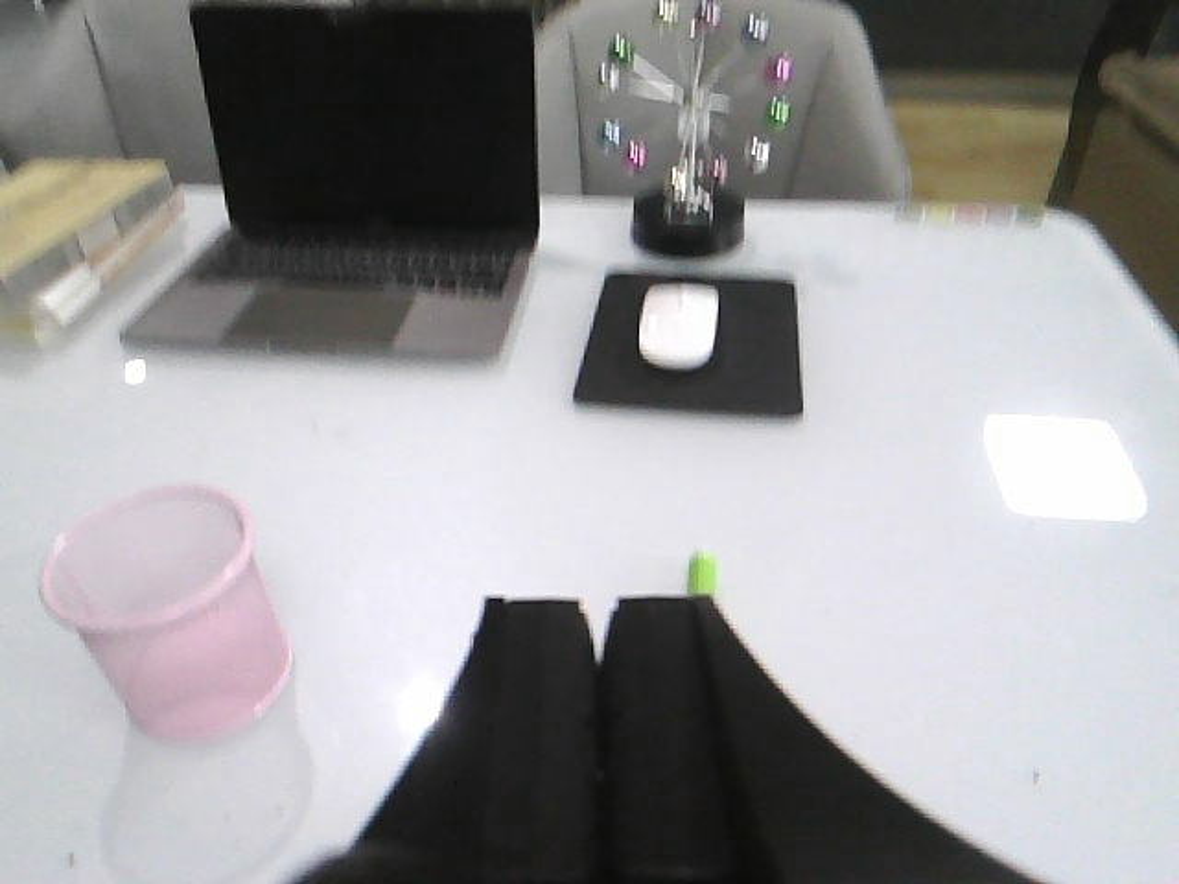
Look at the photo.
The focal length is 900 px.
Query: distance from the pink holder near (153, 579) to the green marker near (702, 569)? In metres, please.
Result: 0.287 m
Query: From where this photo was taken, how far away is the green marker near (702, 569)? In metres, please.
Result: 0.505 m
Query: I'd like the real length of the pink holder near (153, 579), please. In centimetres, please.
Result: 12.0 cm
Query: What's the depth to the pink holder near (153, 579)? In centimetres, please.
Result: 46.3 cm
